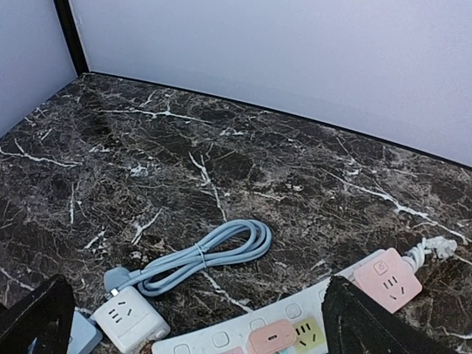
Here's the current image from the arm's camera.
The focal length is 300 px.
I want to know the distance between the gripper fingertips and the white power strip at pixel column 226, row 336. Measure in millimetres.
226
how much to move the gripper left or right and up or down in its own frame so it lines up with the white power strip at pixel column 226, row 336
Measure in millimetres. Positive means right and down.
[29, 205]
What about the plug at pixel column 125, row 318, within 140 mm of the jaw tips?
No.
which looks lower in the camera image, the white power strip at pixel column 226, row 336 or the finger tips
The white power strip at pixel column 226, row 336.
